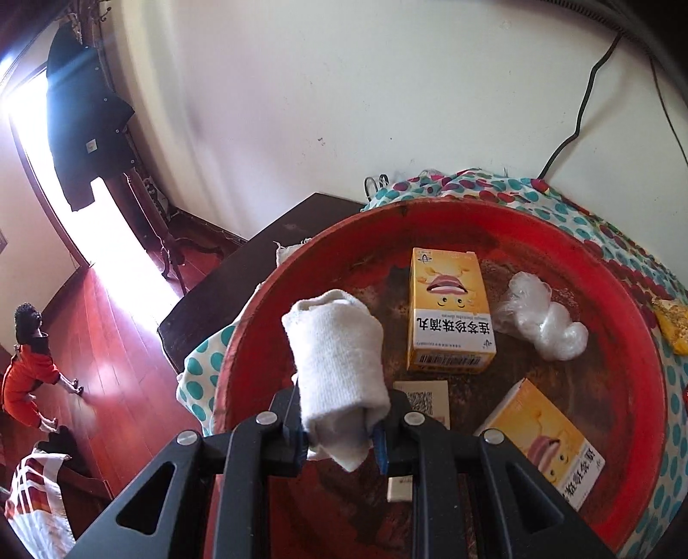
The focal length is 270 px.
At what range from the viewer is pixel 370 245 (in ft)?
0.731

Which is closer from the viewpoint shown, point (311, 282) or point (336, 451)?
point (336, 451)

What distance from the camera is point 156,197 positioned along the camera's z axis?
1555 millimetres

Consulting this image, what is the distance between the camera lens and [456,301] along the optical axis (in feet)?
0.503

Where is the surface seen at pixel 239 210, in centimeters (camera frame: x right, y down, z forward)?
(-41.3, -35.8, 100.7)

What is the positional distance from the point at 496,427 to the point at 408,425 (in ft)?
0.223

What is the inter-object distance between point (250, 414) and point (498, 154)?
450 millimetres

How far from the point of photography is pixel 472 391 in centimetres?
14.4

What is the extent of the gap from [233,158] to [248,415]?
89.4 cm

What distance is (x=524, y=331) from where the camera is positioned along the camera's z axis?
141 millimetres

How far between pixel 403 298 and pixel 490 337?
0.078m

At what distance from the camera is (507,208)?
200 millimetres

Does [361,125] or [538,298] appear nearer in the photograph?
[538,298]

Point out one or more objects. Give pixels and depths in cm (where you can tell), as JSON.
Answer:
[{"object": "round red tray", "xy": [623, 301]}, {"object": "dark cabinet", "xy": [258, 267], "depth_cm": 46.9}, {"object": "crumpled clear plastic bag", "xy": [539, 316]}, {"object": "rolled white sock", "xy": [340, 357], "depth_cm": 8.6}]

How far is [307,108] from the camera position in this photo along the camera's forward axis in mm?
466

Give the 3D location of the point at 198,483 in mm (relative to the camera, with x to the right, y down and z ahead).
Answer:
(-37, 50, 50)

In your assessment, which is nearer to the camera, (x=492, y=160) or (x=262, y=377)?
(x=262, y=377)

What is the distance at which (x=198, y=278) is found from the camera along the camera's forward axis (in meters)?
1.178
